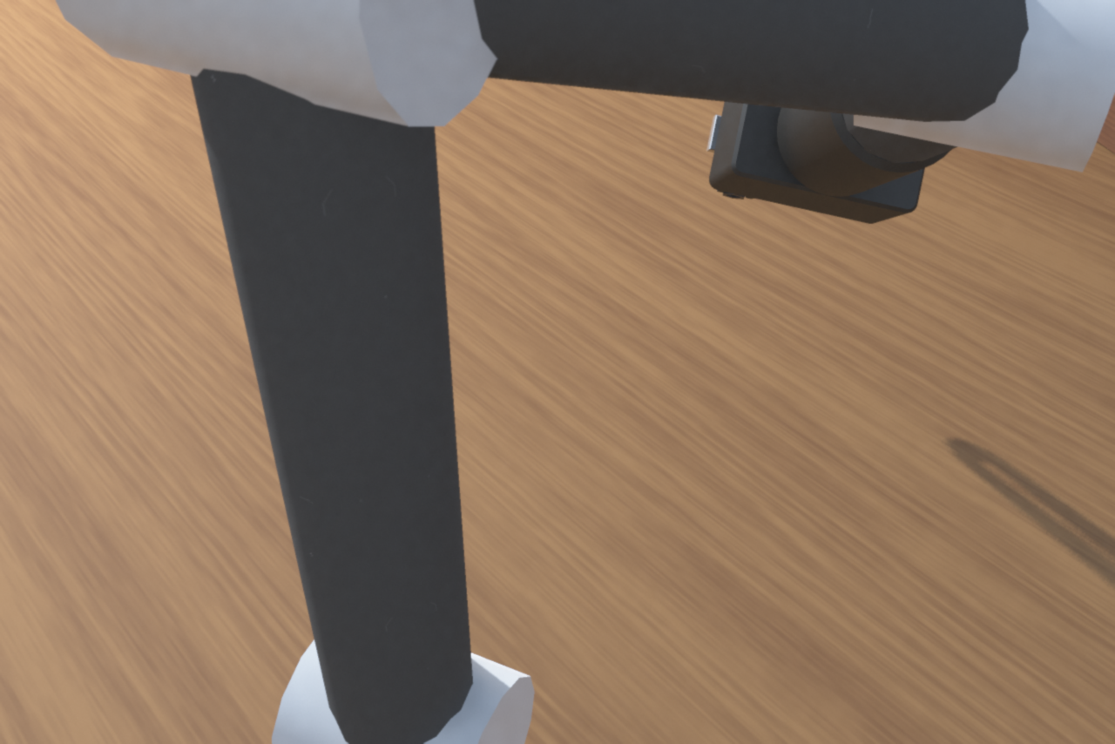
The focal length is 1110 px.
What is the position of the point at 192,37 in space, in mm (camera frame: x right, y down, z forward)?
(-66, -61, 201)

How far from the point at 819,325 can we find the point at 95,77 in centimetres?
71.5

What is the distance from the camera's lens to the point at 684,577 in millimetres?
588

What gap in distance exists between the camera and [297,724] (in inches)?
14.71

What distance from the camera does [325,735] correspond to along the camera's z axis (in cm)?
37.0

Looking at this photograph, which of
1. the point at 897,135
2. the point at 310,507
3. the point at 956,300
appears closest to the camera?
the point at 310,507

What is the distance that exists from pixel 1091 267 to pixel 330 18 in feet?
2.51

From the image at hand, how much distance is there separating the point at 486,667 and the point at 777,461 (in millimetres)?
317

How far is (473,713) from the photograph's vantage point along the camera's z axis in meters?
0.36

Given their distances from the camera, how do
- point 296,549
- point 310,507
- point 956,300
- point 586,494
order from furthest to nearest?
point 956,300, point 586,494, point 296,549, point 310,507

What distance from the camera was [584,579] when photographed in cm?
58.6

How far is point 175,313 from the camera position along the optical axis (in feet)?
2.49

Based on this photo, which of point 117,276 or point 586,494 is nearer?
point 586,494

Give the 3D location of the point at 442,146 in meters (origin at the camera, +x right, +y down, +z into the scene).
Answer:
(-0.097, -0.192, 0.943)

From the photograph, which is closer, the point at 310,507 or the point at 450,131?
the point at 310,507

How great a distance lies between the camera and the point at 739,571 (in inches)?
23.28

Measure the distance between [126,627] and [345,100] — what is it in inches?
17.16

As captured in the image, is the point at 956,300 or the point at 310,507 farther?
the point at 956,300

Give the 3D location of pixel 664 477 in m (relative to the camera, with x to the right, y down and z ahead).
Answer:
(0.062, 0.062, 0.644)

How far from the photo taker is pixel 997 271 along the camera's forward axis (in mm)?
810

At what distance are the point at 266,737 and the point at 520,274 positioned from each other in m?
0.39

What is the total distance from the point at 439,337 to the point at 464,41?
0.08 m

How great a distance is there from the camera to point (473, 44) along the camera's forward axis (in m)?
0.22
